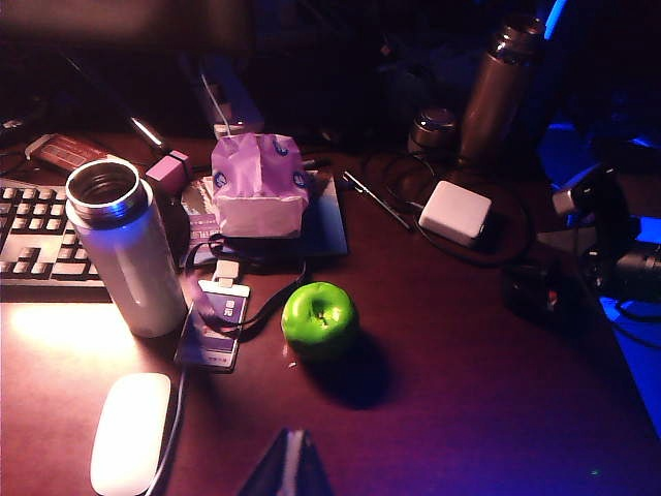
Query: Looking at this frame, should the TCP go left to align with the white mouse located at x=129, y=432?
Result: Yes.
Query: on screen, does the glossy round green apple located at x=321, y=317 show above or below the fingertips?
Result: The glossy round green apple located at x=321, y=317 appears above the fingertips in the picture.
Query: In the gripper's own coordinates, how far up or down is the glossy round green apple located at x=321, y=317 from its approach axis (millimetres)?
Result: The gripper should go 210 mm down.
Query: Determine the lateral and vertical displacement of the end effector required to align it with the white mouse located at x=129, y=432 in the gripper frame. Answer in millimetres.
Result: Move 187 mm left and 280 mm down.
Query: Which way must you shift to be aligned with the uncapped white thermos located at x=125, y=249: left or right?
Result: Pretty sure it's left.
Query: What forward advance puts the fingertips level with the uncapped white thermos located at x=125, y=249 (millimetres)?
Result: Still 281 mm.
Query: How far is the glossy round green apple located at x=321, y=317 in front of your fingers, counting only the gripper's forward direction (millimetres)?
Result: Approx. 314 mm.
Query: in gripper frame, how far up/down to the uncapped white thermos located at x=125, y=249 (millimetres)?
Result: You'd move 114 mm down.
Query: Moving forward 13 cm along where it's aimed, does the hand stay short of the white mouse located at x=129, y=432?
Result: Yes.
